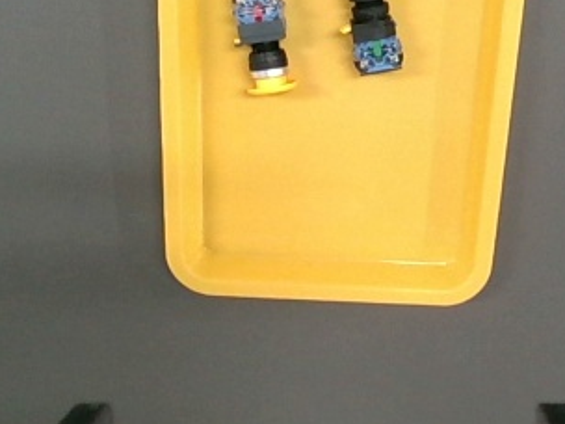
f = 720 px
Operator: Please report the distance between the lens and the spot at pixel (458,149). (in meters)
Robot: 0.573 m
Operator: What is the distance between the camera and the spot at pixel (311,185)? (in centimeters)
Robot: 59.5 cm
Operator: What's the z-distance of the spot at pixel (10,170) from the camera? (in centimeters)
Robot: 61.5 cm
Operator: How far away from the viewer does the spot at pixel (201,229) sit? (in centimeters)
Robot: 61.0 cm
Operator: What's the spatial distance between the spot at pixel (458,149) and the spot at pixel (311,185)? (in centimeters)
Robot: 12.4 cm
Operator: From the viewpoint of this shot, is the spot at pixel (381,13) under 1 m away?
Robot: yes
